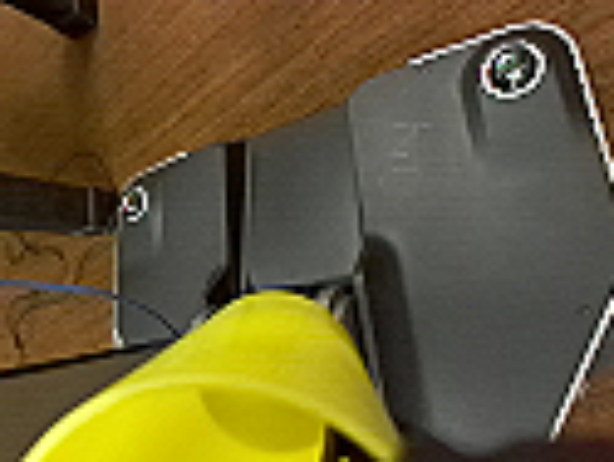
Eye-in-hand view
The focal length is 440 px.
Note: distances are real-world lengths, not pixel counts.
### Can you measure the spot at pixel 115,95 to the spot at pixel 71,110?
148 mm.

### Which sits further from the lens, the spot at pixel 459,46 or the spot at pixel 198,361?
The spot at pixel 459,46.

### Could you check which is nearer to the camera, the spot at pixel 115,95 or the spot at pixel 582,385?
The spot at pixel 582,385.

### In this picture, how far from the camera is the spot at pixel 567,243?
393 mm.

